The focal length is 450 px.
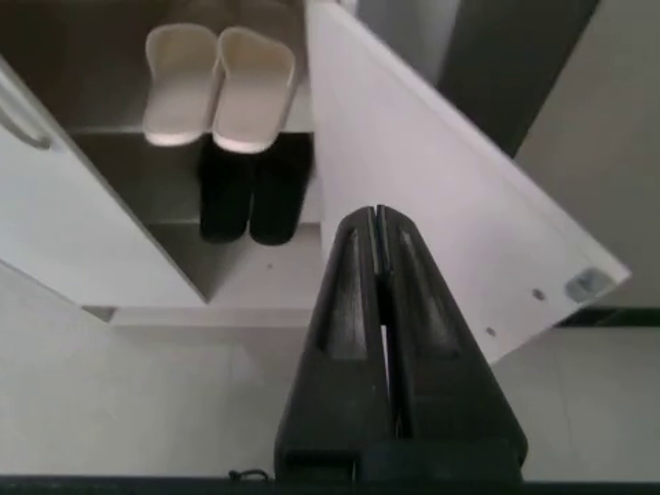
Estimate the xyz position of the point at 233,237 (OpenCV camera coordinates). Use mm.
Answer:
(-161, -17, 746)

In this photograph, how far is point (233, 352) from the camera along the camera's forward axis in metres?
1.044

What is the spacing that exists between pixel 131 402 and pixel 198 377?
0.161 metres

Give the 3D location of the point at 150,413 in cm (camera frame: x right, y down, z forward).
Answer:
(-40.5, 37.4, 102.1)

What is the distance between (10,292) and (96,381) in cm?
33.8

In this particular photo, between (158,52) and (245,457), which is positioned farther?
(245,457)

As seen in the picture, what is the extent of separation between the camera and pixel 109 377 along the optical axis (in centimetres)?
104.4

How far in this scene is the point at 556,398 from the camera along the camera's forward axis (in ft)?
3.171

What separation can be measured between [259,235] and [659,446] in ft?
3.116

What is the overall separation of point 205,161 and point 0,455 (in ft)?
2.698

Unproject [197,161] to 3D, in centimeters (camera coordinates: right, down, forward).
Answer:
(-23.6, -15.2, 80.1)

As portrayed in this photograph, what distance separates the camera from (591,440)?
935 mm

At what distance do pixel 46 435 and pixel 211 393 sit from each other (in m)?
0.374

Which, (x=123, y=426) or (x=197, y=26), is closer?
(x=197, y=26)

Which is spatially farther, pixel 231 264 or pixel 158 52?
pixel 231 264

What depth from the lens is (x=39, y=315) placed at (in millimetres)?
1106

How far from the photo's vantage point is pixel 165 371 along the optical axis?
3.425 feet

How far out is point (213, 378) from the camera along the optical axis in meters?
1.030

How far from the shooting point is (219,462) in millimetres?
981

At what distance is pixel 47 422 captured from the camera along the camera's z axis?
3.354 feet

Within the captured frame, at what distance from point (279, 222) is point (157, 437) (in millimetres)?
609
